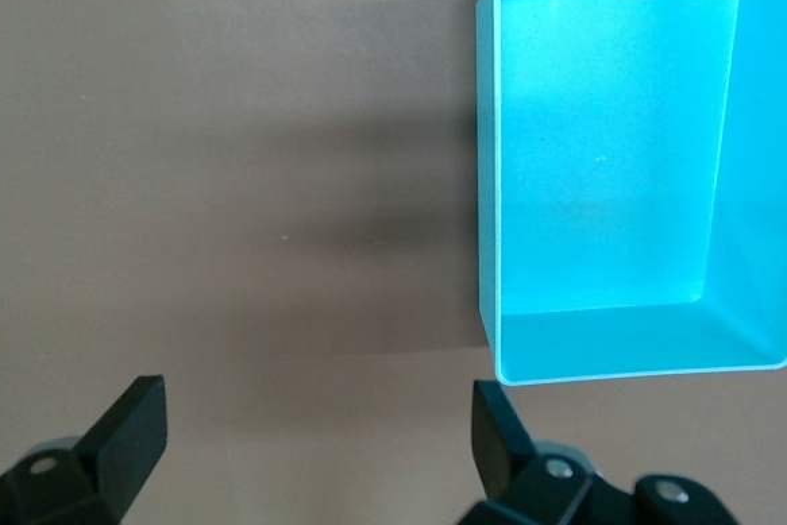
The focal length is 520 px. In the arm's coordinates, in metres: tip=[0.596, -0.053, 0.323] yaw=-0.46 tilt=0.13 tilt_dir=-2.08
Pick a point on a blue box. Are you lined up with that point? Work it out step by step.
Blue box: pixel (632, 69)
Spot straight below the gripper: (345, 183)
Gap right in the picture ≈ 0.253 m
Gap up in the picture ≈ 0.101 m
Picture right, in the arm's axes = (cos(yaw), sin(yaw)) = (cos(-0.46), sin(-0.46)) = (0.896, -0.444)
Picture up, in the arm's axes = (-sin(yaw), cos(yaw)) = (0.444, 0.896)
Move = gap right × picture right + gap up × picture up = 0.253 × (0.896, -0.444) + 0.101 × (0.444, 0.896) = (0.272, -0.022) m
Goal = tip + move = (0.596, -0.053) + (0.272, -0.022) = (0.868, -0.075) m
Length of the move = √(0.272² + (-0.022)²) = 0.273 m
Lined up (within 0.02 m)? 0.273 ≥ 0.02, so no
